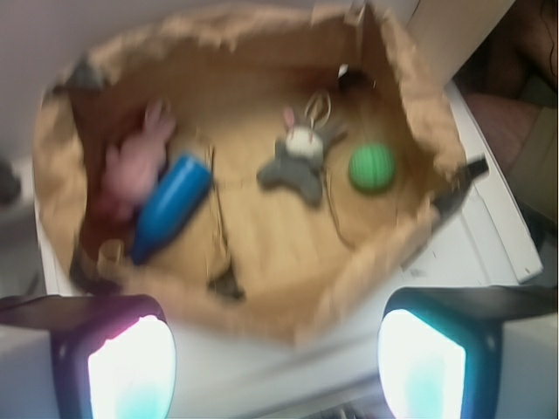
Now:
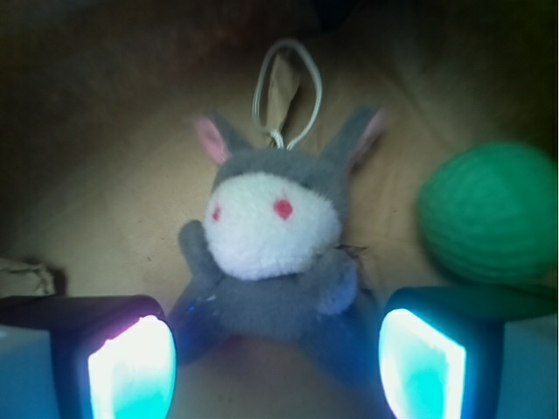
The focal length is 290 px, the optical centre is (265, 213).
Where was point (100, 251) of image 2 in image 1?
[232, 145]
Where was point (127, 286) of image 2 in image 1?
[239, 160]
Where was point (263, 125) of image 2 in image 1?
[306, 118]
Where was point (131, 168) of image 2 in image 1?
[252, 118]
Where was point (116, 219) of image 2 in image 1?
[241, 135]
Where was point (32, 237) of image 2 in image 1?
[204, 131]
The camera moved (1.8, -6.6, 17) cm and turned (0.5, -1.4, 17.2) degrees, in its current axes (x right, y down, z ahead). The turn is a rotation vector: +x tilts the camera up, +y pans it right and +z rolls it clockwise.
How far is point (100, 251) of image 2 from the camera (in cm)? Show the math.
In image 1: (232, 145)
Lens distortion: small
With the camera's turn undone = (232, 145) rotated by (-0.5, 1.4, -17.2) degrees = (221, 160)
Shift in x = 221 - 100 = 121 px
Pixels from centre = 221 - 265 = -44 px
Depth = (focal length * move right - pixels from centre * move ahead) / shift = (290 * 1.8 - (-44) * 17) / 121 = (522 - (-748)) / 121 = 1270 / 121 = 10.5 cm
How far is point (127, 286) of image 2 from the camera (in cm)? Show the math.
In image 1: (239, 160)
Lens distortion: small
With the camera's turn undone = (239, 160) rotated by (-0.5, 1.4, -17.2) degrees = (232, 172)
Shift in y = 172 - 286 = -114 px
Pixels from centre = 172 - 213 = -41 px
Depth = (focal length * move down - pixels from centre * move ahead) / shift = (290 * (-6.6) - (-41) * 17) / (-114) = (-1914 - (-697)) / (-114) = -1217 / (-114) = 10.7 cm
